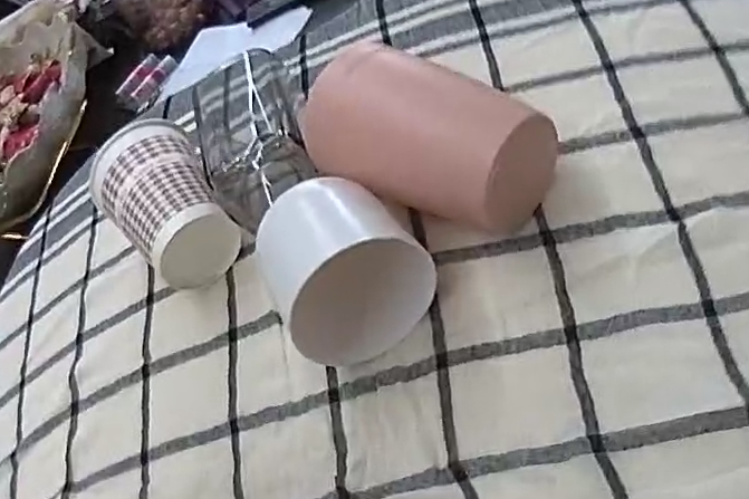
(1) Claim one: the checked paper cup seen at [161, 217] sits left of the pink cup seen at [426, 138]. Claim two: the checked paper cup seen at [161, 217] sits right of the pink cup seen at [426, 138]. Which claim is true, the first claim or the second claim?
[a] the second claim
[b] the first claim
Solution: [b]
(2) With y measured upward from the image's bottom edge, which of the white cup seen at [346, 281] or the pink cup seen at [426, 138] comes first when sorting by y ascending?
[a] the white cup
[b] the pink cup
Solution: [a]
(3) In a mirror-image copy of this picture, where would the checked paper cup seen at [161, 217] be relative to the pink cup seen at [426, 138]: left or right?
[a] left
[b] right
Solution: [b]
